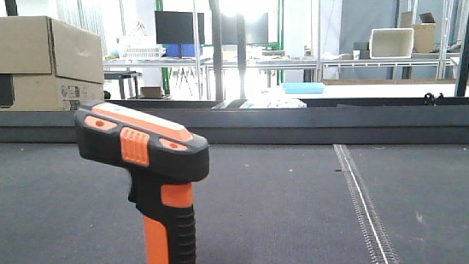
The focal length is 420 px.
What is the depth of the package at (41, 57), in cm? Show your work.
Actual size ~ 21.4 cm
Edges: (41, 16), (41, 110)
Apparent size = 110 - 16 = 94 px
Depth = focal length * actual size / apparent size = 420 * 21.4 / 94 = 95.6 cm
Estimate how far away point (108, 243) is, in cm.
52.3
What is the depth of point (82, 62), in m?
1.139
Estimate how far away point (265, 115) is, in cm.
97.4
